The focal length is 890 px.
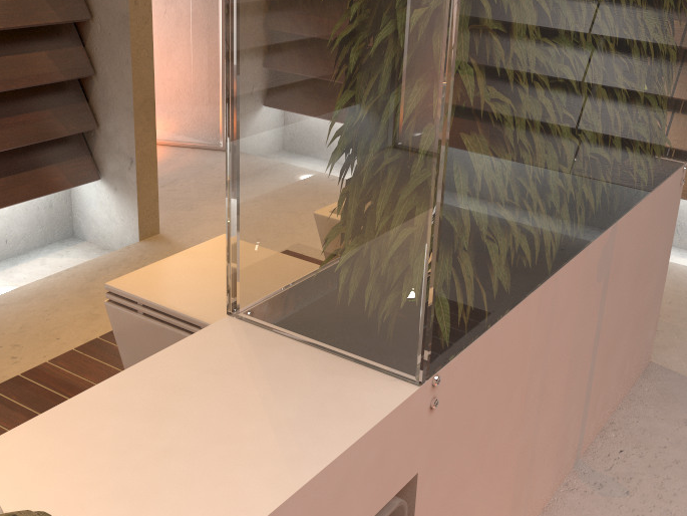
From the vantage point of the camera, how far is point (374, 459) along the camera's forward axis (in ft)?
3.85

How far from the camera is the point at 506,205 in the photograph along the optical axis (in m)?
1.33

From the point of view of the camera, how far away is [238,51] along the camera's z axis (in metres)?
1.24

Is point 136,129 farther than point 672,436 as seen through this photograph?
Yes

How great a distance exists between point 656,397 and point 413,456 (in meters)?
1.34

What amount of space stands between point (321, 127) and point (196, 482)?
48cm

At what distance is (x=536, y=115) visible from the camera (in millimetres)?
1335

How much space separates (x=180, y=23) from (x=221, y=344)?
10.2 feet

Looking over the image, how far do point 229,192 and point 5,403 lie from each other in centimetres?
124

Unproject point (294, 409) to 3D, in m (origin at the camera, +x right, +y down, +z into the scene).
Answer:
(-0.06, 0.20, 1.18)

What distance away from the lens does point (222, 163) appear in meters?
4.15

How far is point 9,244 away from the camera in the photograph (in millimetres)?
3232

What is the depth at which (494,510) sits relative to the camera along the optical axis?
1.66 m

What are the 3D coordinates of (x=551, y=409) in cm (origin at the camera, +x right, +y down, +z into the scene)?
(42, 31, 181)

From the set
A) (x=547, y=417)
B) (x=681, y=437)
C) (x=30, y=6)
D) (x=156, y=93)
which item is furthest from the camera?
(x=156, y=93)

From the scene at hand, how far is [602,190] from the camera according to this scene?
1724 millimetres

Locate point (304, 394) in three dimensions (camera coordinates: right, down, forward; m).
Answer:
(-0.05, 0.18, 1.21)

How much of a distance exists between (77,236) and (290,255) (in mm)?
2346

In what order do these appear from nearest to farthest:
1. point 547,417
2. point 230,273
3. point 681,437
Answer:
point 230,273 < point 547,417 < point 681,437

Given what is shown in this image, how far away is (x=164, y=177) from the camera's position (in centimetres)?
393

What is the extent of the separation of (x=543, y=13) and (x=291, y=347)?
0.61m

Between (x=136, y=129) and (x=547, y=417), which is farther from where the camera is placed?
(x=136, y=129)

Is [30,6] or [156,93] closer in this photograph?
[30,6]
